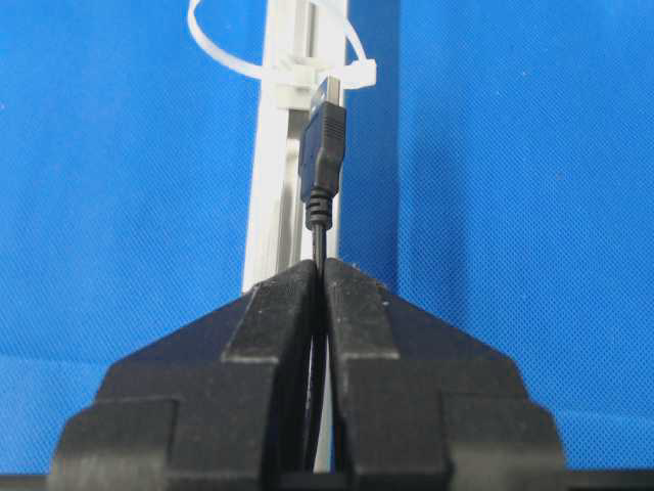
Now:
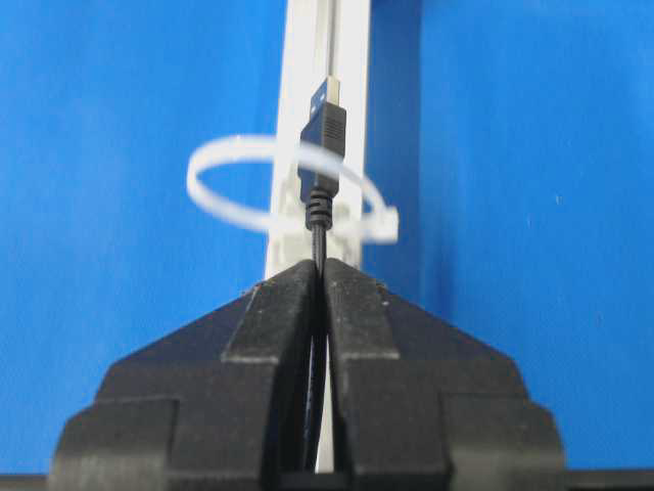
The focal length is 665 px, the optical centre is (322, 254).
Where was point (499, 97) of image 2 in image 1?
out of view
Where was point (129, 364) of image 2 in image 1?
on the gripper
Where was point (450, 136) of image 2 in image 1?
[427, 19]
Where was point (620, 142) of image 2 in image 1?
[581, 24]
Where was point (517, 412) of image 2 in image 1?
on the gripper
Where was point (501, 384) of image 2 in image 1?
on the gripper
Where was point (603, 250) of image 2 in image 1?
[564, 114]
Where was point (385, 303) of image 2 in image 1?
on the gripper
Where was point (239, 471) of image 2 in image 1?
on the gripper
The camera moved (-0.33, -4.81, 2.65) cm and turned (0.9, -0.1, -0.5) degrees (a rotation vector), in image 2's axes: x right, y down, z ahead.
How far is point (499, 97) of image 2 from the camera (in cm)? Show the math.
Match in image 1: out of view, so can't triangulate
Depth ≈ 25.4 cm
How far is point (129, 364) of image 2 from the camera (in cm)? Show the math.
Match in image 1: it moves with the camera, so can't triangulate
Depth ≈ 9.1 cm
